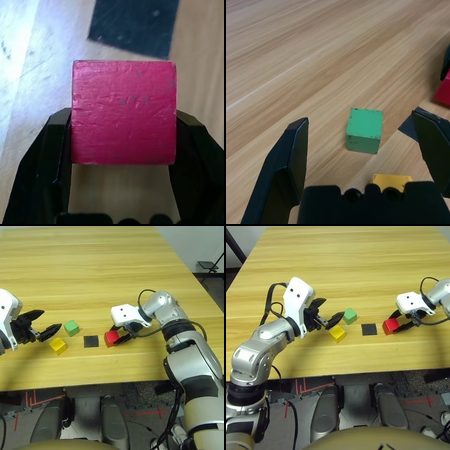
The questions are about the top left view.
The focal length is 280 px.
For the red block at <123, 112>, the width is 4.1 cm.
